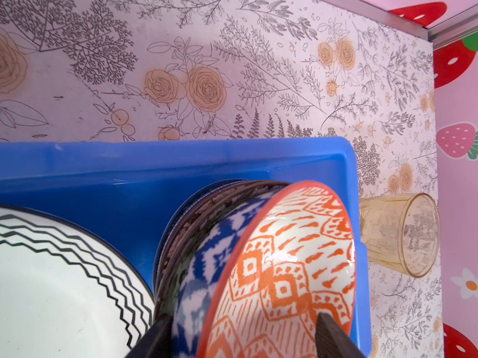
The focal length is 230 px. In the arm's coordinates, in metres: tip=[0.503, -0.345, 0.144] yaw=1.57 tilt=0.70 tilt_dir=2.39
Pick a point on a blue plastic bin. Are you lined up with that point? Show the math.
Blue plastic bin: at (117, 188)
Spot straight below the gripper: (171, 259)
Error right in the image ≈ -0.042 m
Error up in the image ≈ 0.058 m
Image right, in the arm's axes = (cos(yaw), sin(yaw)) = (cos(1.57), sin(1.57)) = (0.001, 1.000)
Image up, in the arm's axes = (-sin(yaw), cos(yaw)) = (-1.000, 0.001)
Move = error right × image right + error up × image up = -0.042 × (0.001, 1.000) + 0.058 × (-1.000, 0.001) = (-0.058, -0.042) m
Goal = tip + move = (0.503, -0.345) + (-0.058, -0.042) = (0.445, -0.387) m
Length of the move = √((-0.058)² + (-0.042)²) = 0.072 m
Lined up (within 0.02 m)? 0.072 ≥ 0.02, so no
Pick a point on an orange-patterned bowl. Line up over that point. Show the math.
Orange-patterned bowl: at (298, 268)
Spot straight below the gripper: (171, 259)
Error right in the image ≈ 0.050 m
Error up in the image ≈ 0.011 m (as if seen from straight overhead; perspective puts the point's pixel below the landing spot)
Image right, in the arm's axes = (cos(yaw), sin(yaw)) = (cos(1.57), sin(1.57)) = (0.001, 1.000)
Image up, in the arm's axes = (-sin(yaw), cos(yaw)) = (-1.000, 0.001)
Move = error right × image right + error up × image up = 0.050 × (0.001, 1.000) + 0.011 × (-1.000, 0.001) = (-0.011, 0.050) m
Goal = tip + move = (0.503, -0.345) + (-0.011, 0.050) = (0.492, -0.295) m
Length of the move = √((-0.011)² + 0.050²) = 0.051 m
Lined up to begin with (within 0.02 m)? 0.051 ≥ 0.02, so no
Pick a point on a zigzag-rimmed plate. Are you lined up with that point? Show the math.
Zigzag-rimmed plate: at (39, 303)
Spot straight below the gripper: (171, 259)
Error right in the image ≈ -0.084 m
Error up in the image ≈ -0.010 m
Image right, in the arm's axes = (cos(yaw), sin(yaw)) = (cos(1.57), sin(1.57)) = (0.001, 1.000)
Image up, in the arm's axes = (-sin(yaw), cos(yaw)) = (-1.000, 0.001)
Move = error right × image right + error up × image up = -0.084 × (0.001, 1.000) + (-0.010) × (-1.000, 0.001) = (0.010, -0.084) m
Goal = tip + move = (0.503, -0.345) + (0.010, -0.084) = (0.513, -0.429) m
Length of the move = √(0.010² + (-0.084)²) = 0.085 m
Lined up (within 0.02 m)? 0.085 ≥ 0.02, so no
